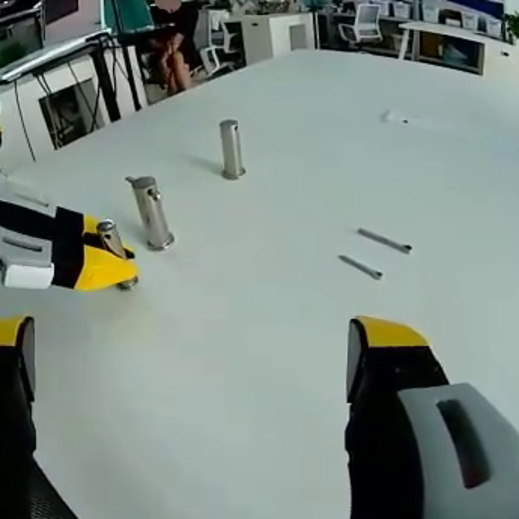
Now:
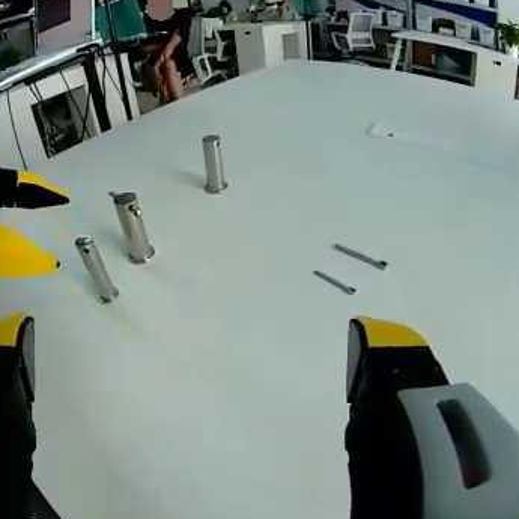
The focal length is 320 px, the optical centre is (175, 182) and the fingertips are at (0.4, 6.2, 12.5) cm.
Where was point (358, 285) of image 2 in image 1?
[384, 269]
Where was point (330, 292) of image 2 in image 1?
[354, 277]
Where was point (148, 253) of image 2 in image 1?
[167, 240]
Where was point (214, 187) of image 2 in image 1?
[232, 173]
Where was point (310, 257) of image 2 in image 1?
[331, 243]
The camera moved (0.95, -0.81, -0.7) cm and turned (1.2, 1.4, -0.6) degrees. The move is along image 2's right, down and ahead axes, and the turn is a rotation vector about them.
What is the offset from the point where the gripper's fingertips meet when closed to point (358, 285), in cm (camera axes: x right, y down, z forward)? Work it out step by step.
Match in image 1: (384, 269)
Lens distortion: too large to triangulate
Depth ≈ 21.3 cm
Right of the camera ≈ 14.4 cm
Down from the camera ≈ 8.1 cm
Offset = (right, down, depth) − fingertips = (14.4, 8.1, 21.3) − (0.4, 6.2, 12.5) = (14.0, 1.9, 8.8) cm
Between the fingers? no
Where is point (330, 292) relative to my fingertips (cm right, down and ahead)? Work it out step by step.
Match in image 1: (354, 277)
Lens distortion: too large to triangulate
Depth ≈ 21.5 cm
Right of the camera ≈ 11.9 cm
Down from the camera ≈ 8.5 cm
Offset = (right, down, depth) − fingertips = (11.9, 8.5, 21.5) − (0.4, 6.2, 12.5) = (11.5, 2.3, 9.0) cm
Between the fingers? no
